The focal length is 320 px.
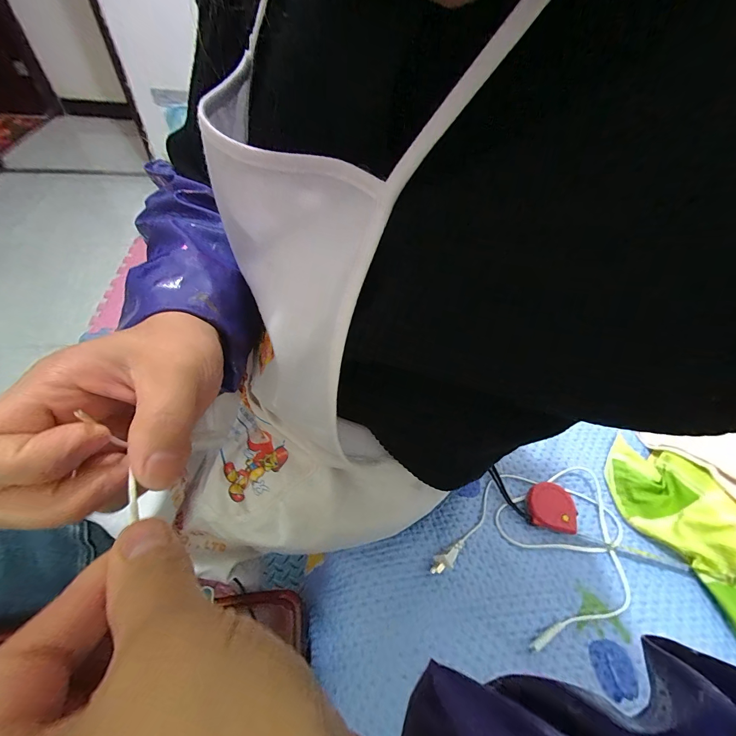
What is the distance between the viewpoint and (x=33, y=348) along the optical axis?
37.99 inches

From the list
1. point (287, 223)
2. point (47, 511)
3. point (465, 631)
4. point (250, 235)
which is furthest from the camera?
point (465, 631)

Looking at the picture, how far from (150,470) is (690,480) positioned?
63.5cm

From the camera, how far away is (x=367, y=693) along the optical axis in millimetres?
309

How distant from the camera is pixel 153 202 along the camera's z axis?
10.15 inches

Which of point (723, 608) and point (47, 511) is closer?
point (47, 511)

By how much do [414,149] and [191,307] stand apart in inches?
5.91

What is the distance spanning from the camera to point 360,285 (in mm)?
156

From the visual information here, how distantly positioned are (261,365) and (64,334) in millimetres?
1239

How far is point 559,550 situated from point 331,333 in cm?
43.9

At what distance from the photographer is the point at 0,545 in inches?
12.21

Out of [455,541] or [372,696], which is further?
[455,541]

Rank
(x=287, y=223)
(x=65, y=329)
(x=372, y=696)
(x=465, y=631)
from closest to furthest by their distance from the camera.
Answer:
(x=287, y=223)
(x=372, y=696)
(x=465, y=631)
(x=65, y=329)

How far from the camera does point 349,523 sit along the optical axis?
1.059 feet

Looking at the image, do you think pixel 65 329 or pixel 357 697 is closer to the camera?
pixel 357 697

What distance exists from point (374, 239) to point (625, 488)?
53.1 centimetres

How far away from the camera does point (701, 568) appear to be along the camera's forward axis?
1.306 ft

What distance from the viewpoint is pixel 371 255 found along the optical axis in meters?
0.150

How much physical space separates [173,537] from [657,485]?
24.05 inches

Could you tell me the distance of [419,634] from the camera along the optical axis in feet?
1.089

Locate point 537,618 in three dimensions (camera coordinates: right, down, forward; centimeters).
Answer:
(19.1, 28.1, 36.0)

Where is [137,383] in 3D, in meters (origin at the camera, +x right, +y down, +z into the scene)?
(-0.102, 0.007, 0.141)

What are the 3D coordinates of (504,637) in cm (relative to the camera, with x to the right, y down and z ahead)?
(14.7, 29.1, 34.5)
